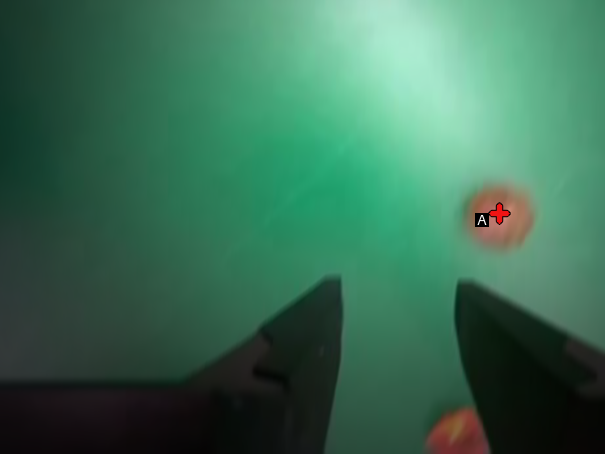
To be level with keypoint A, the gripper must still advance 6 cm.
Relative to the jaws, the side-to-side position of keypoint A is 4 cm to the right.
